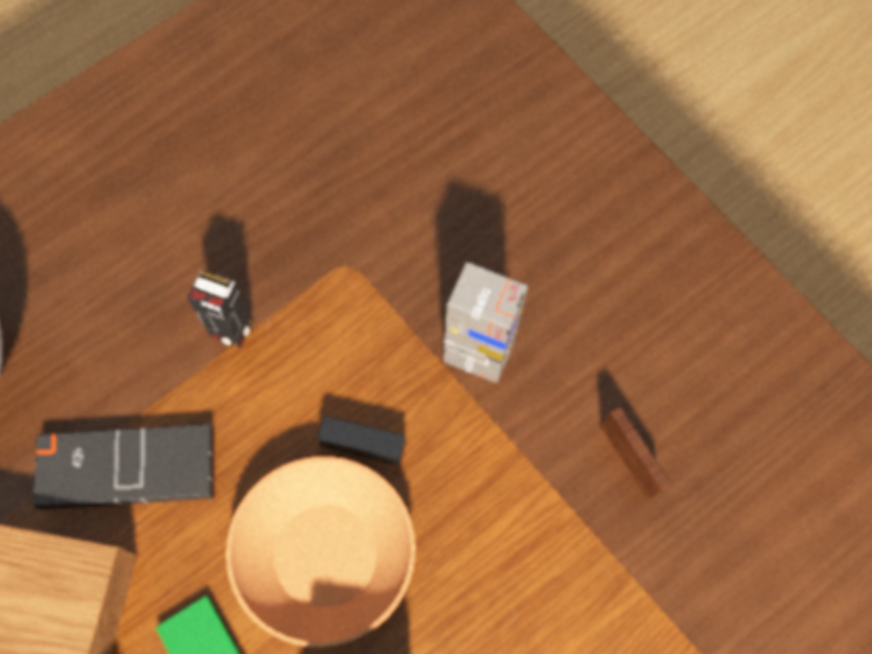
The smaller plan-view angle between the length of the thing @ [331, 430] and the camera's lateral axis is 14°.
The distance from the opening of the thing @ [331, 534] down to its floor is 28 millimeters.
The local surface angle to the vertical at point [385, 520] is 42°.
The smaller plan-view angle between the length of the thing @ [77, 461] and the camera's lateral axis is 4°.
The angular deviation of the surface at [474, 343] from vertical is 0°.
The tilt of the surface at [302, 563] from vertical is 90°.
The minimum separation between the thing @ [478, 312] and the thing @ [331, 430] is 62 millimeters.
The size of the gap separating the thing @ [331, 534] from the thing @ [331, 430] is 14 millimeters.
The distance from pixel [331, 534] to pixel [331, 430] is 66 millimeters.
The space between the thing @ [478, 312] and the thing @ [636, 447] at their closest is 74 millimeters.
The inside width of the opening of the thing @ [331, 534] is 109 millimeters.
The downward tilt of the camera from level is 69°.
